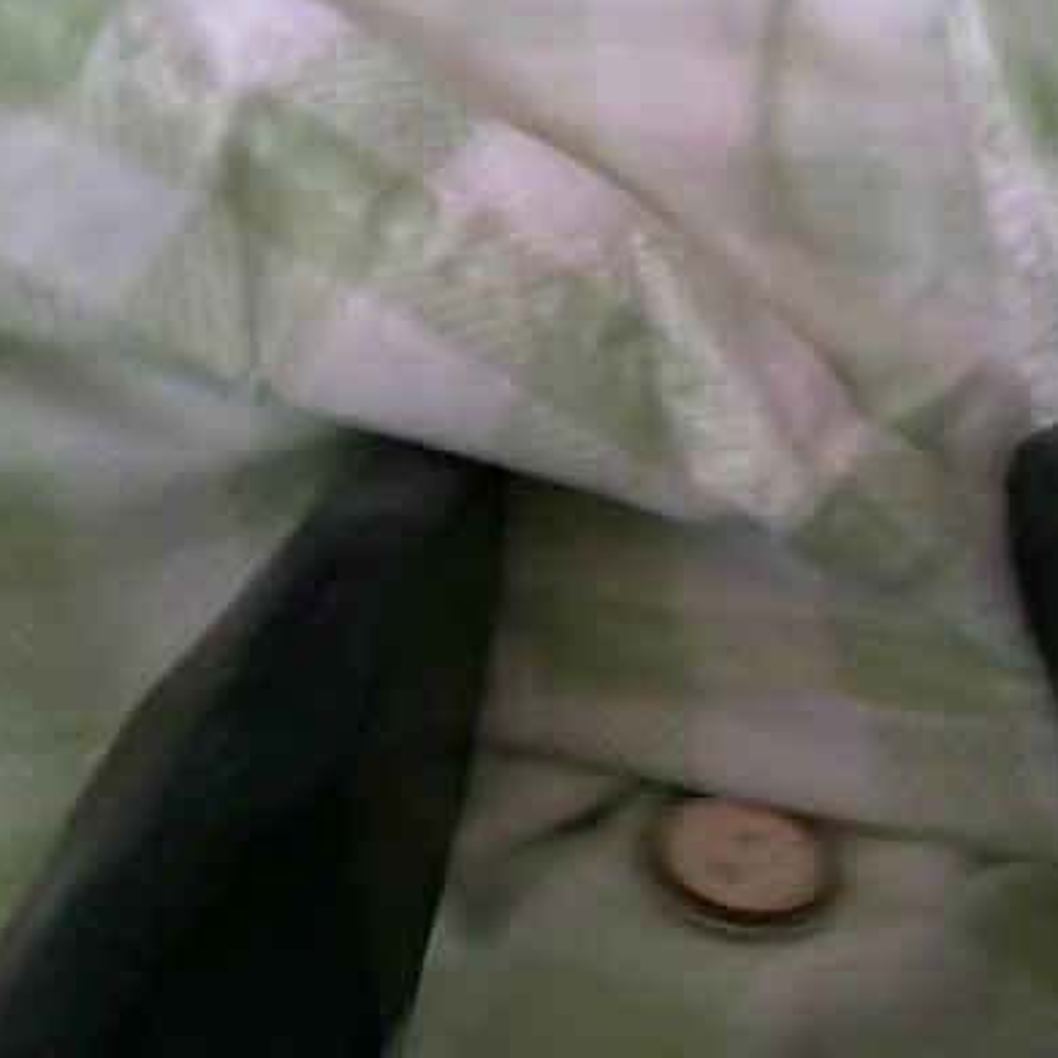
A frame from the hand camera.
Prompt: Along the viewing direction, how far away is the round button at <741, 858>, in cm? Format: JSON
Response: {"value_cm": 8.7}

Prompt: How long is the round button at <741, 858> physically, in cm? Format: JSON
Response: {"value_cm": 1.5}

